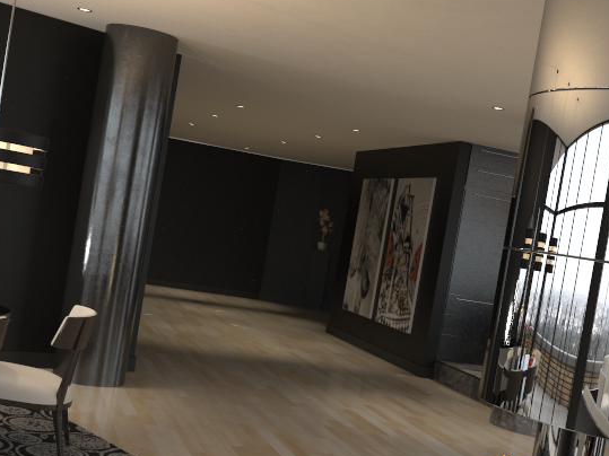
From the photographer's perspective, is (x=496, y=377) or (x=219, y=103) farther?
(x=219, y=103)

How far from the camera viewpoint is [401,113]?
989 cm

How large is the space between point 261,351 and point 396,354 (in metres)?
1.77

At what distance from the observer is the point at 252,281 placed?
1912 centimetres

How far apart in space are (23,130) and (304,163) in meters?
11.6

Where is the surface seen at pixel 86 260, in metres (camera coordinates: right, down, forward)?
(-1.64, 0.25, 7.65)

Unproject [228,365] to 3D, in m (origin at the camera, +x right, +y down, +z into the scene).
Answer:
(-0.75, 1.36, 9.88)

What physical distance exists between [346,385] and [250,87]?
308 centimetres

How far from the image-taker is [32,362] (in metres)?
8.03

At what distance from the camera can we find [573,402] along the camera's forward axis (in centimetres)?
335

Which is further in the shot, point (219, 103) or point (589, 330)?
point (219, 103)

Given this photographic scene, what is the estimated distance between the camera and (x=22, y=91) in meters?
7.81

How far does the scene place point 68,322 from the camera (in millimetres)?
5130

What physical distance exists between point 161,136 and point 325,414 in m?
2.55

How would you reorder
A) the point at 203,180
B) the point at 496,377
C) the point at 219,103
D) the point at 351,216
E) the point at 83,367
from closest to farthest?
the point at 496,377 < the point at 83,367 < the point at 219,103 < the point at 351,216 < the point at 203,180

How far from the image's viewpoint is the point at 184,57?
873cm

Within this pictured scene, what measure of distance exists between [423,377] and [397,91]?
3951 millimetres

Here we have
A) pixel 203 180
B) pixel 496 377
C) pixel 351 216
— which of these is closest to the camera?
pixel 496 377

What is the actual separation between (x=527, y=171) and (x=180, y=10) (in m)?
3.69

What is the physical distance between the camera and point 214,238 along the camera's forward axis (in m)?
18.9

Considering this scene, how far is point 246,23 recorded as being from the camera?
6.79m

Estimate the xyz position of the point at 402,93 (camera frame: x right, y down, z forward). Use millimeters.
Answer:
(848, -1156, 8592)

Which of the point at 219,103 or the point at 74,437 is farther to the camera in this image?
the point at 219,103
